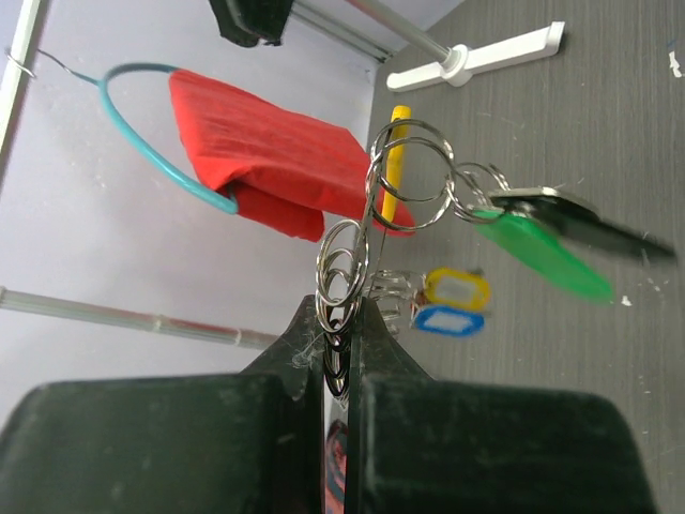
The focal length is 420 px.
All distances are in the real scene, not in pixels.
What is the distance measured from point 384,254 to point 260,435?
2.350 ft

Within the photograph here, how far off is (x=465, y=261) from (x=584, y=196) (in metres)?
0.175

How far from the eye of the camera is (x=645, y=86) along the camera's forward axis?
42.0cm

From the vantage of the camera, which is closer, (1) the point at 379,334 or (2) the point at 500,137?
(1) the point at 379,334

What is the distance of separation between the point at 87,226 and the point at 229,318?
267mm

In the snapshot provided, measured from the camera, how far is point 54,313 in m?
0.435

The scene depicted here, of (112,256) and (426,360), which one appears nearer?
(426,360)

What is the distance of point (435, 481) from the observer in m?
0.030

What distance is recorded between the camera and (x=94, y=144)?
0.649 meters

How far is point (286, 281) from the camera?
79.7cm

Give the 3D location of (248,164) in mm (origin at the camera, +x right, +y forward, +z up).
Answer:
(-86, 382, 86)

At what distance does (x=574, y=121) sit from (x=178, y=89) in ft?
1.551

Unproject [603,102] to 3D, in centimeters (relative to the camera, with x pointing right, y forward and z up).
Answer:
(28.7, 45.7, 17.3)

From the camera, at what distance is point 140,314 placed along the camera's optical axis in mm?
488

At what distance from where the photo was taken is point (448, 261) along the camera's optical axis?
1.994ft

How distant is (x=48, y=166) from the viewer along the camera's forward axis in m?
0.616

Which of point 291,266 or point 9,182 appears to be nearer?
point 9,182
